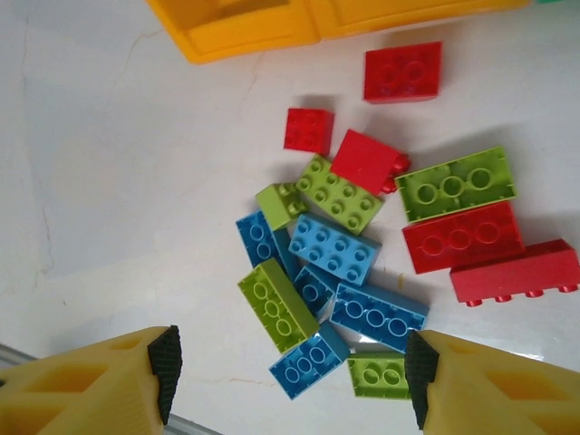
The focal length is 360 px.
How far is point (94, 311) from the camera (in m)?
0.456
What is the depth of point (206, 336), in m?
0.365
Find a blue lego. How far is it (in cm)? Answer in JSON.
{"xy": [324, 351], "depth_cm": 27.7}
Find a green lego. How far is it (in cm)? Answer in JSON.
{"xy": [476, 180], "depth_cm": 21.5}
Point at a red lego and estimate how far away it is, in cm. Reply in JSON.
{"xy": [401, 74], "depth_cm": 22.5}
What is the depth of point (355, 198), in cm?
26.1
